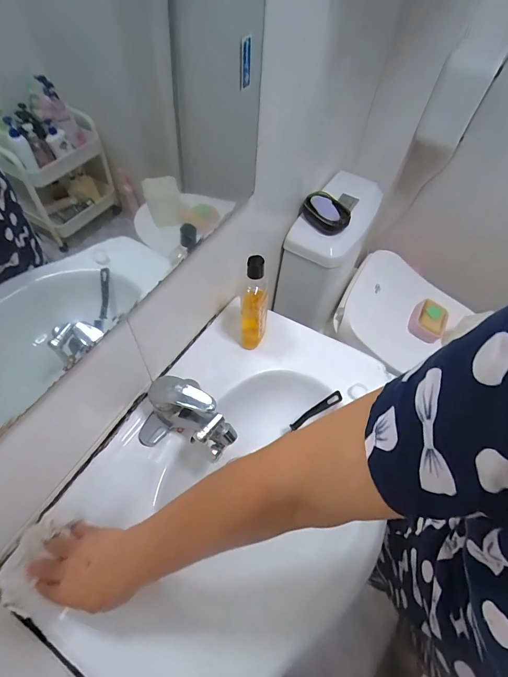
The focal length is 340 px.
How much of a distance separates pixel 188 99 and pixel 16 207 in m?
0.93

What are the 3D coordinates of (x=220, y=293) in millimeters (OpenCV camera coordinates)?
(-68, -91, 699)

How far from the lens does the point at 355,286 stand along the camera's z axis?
3.194 feet

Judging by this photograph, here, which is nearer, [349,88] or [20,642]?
[20,642]

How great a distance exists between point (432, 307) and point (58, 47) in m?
1.87

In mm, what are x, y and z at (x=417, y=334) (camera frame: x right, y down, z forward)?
(471, -11, 986)

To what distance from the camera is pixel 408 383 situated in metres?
0.21

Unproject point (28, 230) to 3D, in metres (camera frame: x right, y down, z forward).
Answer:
(-0.493, -0.236, 0.748)

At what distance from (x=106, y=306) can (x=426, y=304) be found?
0.89 metres

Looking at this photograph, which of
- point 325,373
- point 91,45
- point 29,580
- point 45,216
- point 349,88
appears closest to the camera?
point 29,580

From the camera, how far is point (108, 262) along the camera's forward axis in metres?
0.74

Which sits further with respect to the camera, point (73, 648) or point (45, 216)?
point (45, 216)

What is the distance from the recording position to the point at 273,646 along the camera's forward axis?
419 millimetres

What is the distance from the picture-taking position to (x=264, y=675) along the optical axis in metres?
0.40

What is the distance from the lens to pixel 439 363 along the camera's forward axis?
0.624ft

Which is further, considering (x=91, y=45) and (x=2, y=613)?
(x=91, y=45)

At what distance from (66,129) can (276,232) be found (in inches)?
56.23

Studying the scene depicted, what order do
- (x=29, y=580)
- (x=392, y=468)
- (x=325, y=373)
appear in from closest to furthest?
(x=392, y=468)
(x=29, y=580)
(x=325, y=373)

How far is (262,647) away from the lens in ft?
1.37

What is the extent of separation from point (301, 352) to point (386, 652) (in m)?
0.90

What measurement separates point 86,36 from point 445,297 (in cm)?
176.7

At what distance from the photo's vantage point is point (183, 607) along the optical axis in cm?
42.9

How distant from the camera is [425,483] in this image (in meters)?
0.19
